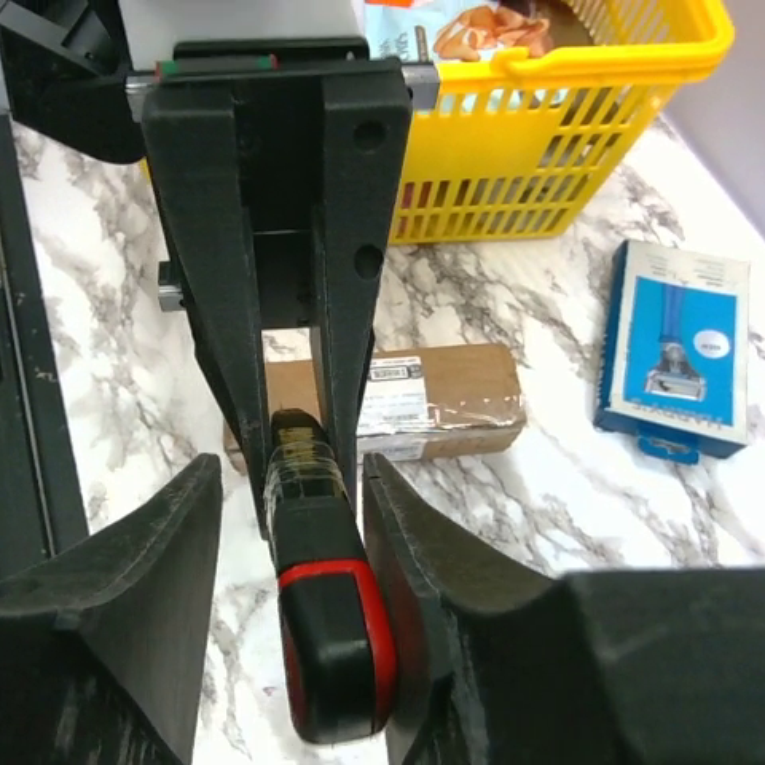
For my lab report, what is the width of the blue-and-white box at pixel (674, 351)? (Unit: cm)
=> roughly 12.1 centimetres
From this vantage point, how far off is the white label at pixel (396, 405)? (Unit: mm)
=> It's roughly 489 millimetres from the lens.
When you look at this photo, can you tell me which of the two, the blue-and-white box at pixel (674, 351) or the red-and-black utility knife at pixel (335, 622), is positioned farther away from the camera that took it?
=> The blue-and-white box, by depth.
